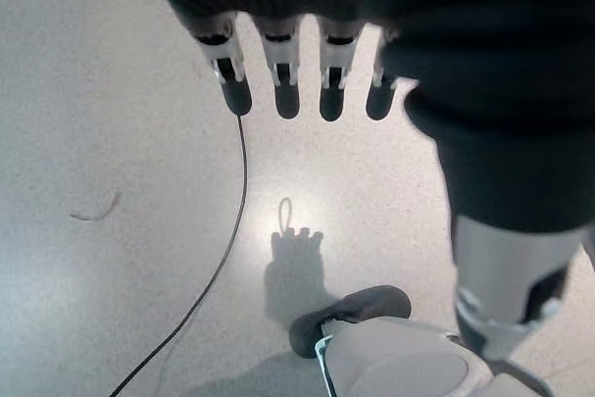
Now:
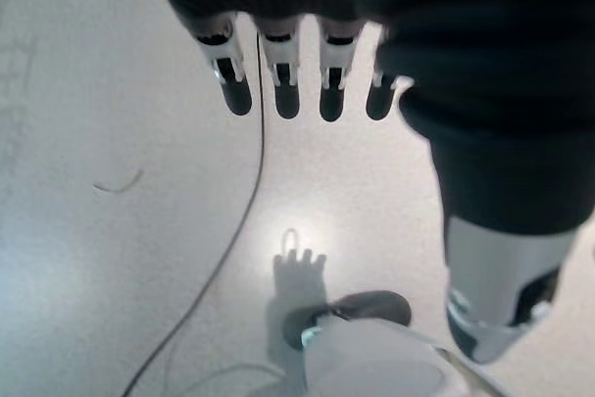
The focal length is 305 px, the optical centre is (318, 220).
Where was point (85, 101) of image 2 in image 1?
[45, 123]
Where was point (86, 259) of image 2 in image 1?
[76, 293]
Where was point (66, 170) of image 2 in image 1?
[37, 201]
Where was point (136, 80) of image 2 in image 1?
[97, 95]
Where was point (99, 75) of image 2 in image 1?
[56, 93]
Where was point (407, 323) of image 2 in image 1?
[408, 316]
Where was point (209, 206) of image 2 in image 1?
[196, 222]
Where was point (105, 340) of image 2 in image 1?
[110, 373]
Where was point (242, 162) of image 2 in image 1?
[224, 172]
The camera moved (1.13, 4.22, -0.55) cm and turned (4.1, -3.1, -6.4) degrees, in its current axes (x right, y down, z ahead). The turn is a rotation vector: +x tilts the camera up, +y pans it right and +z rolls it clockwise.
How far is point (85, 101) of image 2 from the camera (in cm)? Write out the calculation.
Same point in image 1: (45, 123)
Lens distortion: small
Without the rotation = (45, 123) rotated by (-4.1, 3.1, 6.4) degrees = (89, 123)
Parallax in y = 123 − 101 = 22 px
Pixels from centre = 123 − 220 = -97 px
Depth = (focal length × move down − pixels from centre × move ahead) / parallax = (305 × 4.22 − (-97) × (-0.55)) / 22 = (1287.1 − 53.35) / 22 = 1233.75 / 22 = 56.1 cm
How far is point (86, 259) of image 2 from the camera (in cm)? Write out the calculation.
Same point in image 1: (76, 293)
Lens distortion: small
Without the rotation = (76, 293) rotated by (-4.1, 3.1, 6.4) degrees = (91, 287)
Parallax in y = 287 − 259 = 28 px
Pixels from centre = 287 − 220 = 67 px
Depth = (focal length × move down − pixels from centre × move ahead) / parallax = (305 × 4.22 − 67 × (-0.55)) / 28 = (1287.1 − (-36.85)) / 28 = 1323.95 / 28 = 47.3 cm
